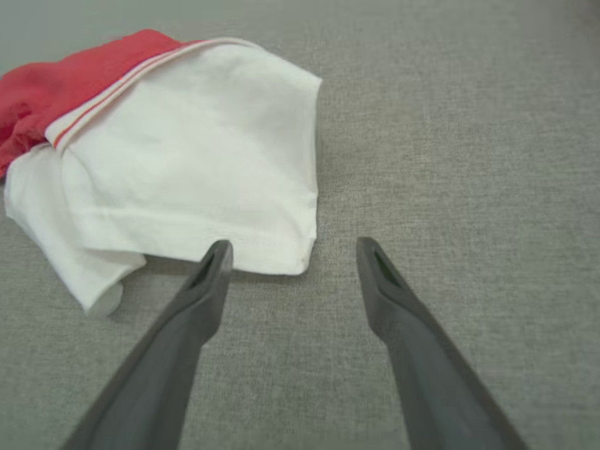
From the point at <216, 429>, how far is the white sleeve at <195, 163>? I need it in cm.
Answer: 10.6 centimetres
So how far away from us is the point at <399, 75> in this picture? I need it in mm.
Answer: 189 millimetres
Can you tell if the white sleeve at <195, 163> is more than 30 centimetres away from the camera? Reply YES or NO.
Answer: NO
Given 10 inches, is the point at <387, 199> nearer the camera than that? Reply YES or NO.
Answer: YES
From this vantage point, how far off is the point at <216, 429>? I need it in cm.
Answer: 11.4 centimetres
